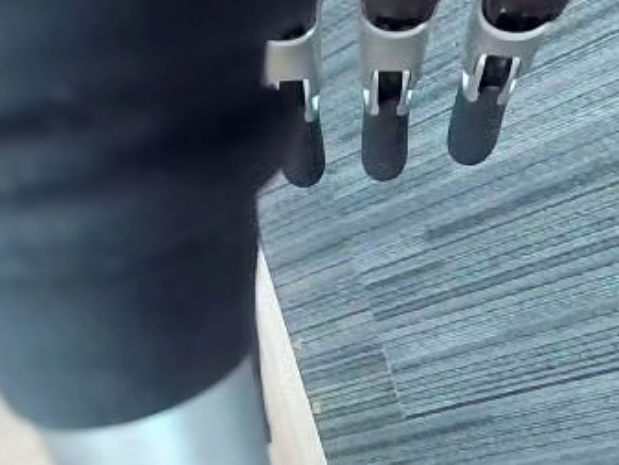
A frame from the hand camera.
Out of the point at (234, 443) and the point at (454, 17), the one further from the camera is the point at (454, 17).
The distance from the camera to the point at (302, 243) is 68 centimeters.
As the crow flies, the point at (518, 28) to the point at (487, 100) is 3 centimeters.
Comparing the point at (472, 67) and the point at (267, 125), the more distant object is the point at (472, 67).
